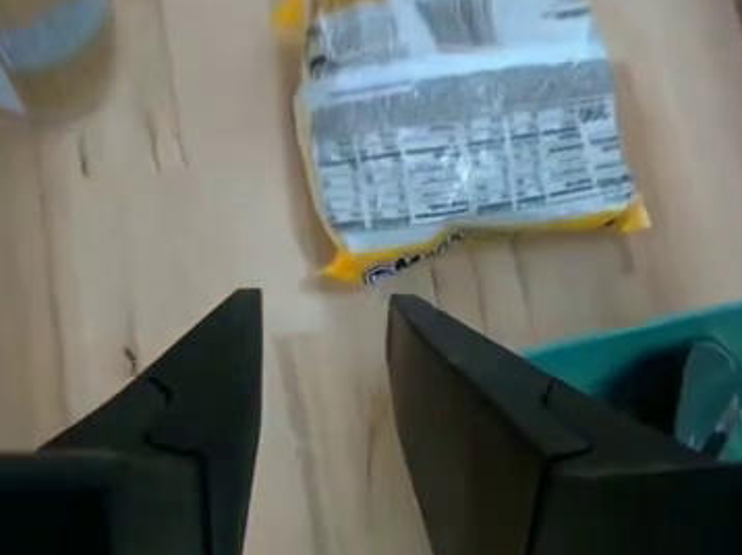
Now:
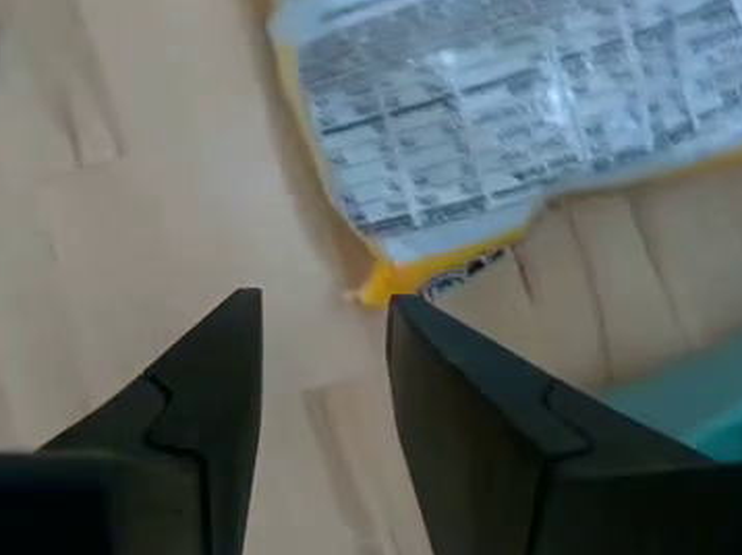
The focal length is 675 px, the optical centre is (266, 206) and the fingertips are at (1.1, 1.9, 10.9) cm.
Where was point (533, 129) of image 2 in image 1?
[445, 181]
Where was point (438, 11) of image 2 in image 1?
[397, 102]
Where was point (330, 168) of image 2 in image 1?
[320, 186]
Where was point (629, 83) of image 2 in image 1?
[505, 164]
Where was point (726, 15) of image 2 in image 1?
[574, 137]
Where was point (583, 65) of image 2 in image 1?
[480, 149]
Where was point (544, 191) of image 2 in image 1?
[446, 220]
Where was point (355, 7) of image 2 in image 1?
[349, 92]
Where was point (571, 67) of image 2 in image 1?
[472, 149]
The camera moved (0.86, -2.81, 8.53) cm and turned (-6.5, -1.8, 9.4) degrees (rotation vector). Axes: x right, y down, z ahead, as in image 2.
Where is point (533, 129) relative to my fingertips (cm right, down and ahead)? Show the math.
Same point in image 1: (445, 181)
Lens distortion: small
Without the rotation = (445, 181) rotated by (6.5, 1.8, -9.4) degrees = (457, 72)
Parallax in x = 457 - 533 = -76 px
Pixels from centre = 457 - 266 = 191 px
Depth = (focal length * move right - pixels from centre * move ahead) / parallax = (675 * 0.86 - 191 * 8.53) / (-76) = (580.5 - 1629.23) / (-76) = -1048.73 / (-76) = 13.8 cm
Right of the camera = (x - centre x) * depth / focal length = (533 - 266) * 13.8 / 675 = 5.5 cm
Down from the camera = (y - centre y) * depth / focal length = (129 - 206) * 13.8 / 675 = -1.6 cm
From the fingertips = (right, down, depth) - fingertips = (5.5, -1.6, 13.8) - (1.1, 1.9, 10.9) = (4.4, -3.5, 2.9) cm
Between the fingers? no
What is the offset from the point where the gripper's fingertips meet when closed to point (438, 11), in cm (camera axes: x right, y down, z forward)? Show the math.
Same point in image 1: (397, 102)
Lens distortion: small
Without the rotation = (397, 102) rotated by (6.5, 1.8, -9.4) degrees = (397, -1)
Parallax in x = 397 - 438 = -41 px
Pixels from centre = 397 - 266 = 131 px
Depth = (focal length * move right - pixels from centre * move ahead) / parallax = (675 * 0.86 - 131 * 8.53) / (-41) = (580.5 - 1117.43) / (-41) = -536.93 / (-41) = 13.1 cm
Right of the camera = (x - centre x) * depth / focal length = (438 - 266) * 13.1 / 675 = 3.3 cm
Down from the camera = (y - centre y) * depth / focal length = (11 - 206) * 13.1 / 675 = -3.8 cm
From the fingertips = (right, down, depth) - fingertips = (3.3, -3.8, 13.1) - (1.1, 1.9, 10.9) = (2.2, -5.7, 2.2) cm
Between the fingers? no
